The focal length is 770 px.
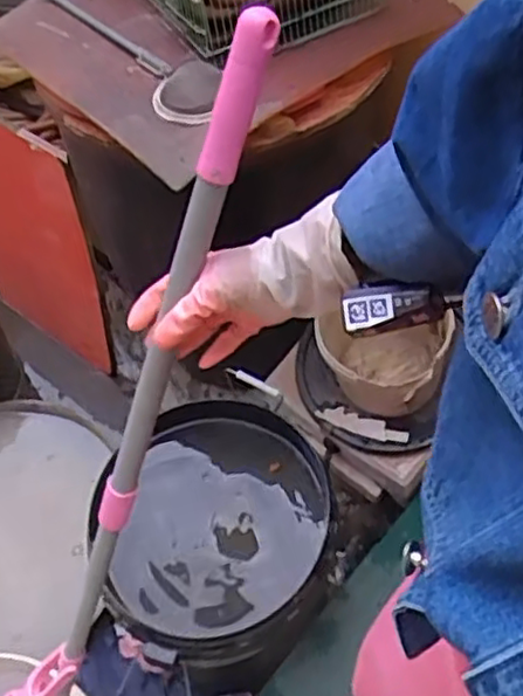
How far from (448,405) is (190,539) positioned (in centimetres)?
96.2

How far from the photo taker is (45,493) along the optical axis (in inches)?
64.14

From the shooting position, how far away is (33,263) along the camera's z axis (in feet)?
5.858

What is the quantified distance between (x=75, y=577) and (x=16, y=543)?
143 millimetres

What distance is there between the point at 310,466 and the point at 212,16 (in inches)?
28.41

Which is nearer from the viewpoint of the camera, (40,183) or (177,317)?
(177,317)

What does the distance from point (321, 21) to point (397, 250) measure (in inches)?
31.74

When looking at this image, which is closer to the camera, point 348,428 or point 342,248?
point 342,248

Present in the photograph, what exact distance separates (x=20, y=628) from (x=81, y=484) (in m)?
0.284

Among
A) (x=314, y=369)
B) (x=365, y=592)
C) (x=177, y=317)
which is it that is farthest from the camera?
(x=314, y=369)

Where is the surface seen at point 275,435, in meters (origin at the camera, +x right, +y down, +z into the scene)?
(0.024, 0.142, 1.291)

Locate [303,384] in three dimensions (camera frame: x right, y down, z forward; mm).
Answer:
(83, 68, 1519)

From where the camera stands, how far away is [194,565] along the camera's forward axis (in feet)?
3.897

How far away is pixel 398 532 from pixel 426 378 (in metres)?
0.283

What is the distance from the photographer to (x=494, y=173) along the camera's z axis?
1.058 ft

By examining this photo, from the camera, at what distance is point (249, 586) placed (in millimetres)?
1196

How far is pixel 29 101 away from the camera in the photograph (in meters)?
1.898

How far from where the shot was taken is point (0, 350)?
69.80 inches

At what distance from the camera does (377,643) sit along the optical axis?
2.636ft

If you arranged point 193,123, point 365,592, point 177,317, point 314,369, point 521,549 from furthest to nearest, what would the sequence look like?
point 314,369 → point 365,592 → point 193,123 → point 177,317 → point 521,549

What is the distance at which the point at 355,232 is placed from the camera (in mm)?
520

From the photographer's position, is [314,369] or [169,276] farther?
[314,369]

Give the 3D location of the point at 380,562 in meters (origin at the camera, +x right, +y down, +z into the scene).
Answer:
(0.203, 0.358, 1.349)
